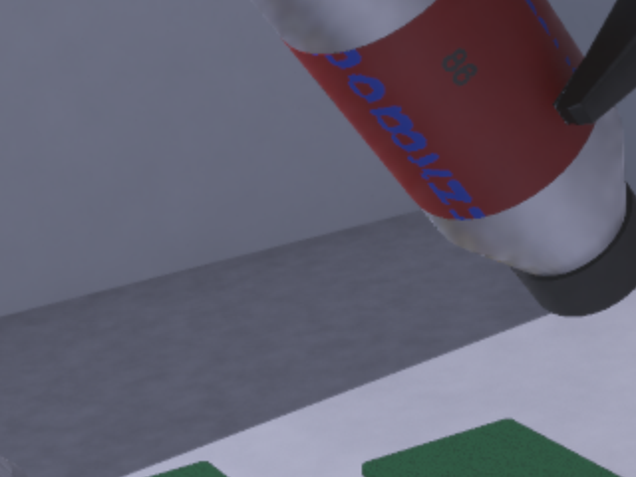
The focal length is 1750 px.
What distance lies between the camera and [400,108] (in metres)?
0.310

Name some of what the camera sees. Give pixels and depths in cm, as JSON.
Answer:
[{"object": "bottle", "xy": [444, 56], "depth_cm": 30.3}]

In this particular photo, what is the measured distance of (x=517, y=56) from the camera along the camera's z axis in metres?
0.311

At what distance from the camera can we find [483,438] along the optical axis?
710 mm

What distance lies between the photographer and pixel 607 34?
319 millimetres
